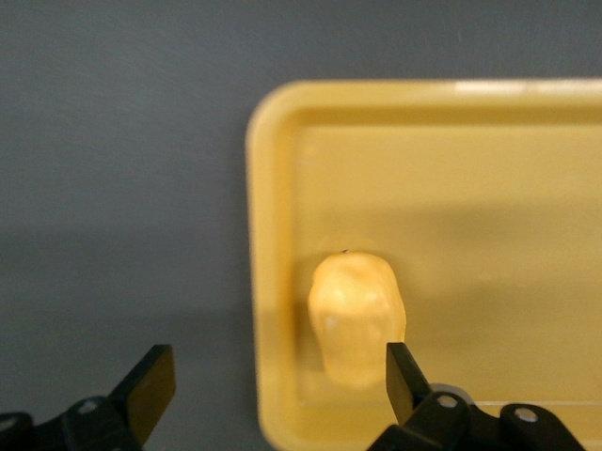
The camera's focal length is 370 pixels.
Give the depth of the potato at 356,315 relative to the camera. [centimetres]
roughly 20.2 cm
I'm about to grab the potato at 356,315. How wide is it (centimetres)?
roughly 5.5 cm
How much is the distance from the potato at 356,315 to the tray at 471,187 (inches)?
roughly 4.9 in
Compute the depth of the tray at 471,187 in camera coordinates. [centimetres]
roughly 24.9 cm
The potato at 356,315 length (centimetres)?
roughly 8.0 cm
